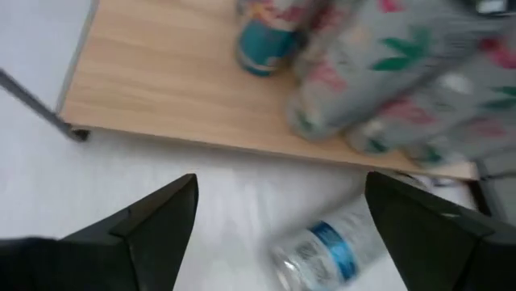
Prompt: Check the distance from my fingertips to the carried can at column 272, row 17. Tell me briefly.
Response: Around 0.132 meters, I'd say.

